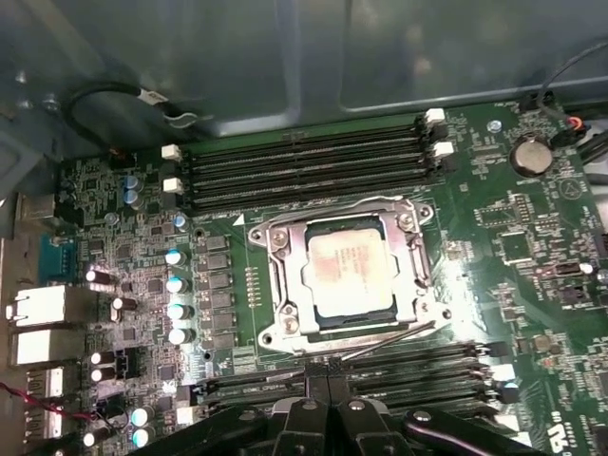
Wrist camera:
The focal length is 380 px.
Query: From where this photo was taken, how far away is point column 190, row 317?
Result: 7.8 in.
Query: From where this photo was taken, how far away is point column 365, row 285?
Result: 7.6 in.
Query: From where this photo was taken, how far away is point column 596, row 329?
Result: 7.6 in.
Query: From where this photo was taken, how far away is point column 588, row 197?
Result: 8.3 in.
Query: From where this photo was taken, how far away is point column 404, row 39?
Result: 6.7 in.
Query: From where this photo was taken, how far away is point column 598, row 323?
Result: 7.6 in.
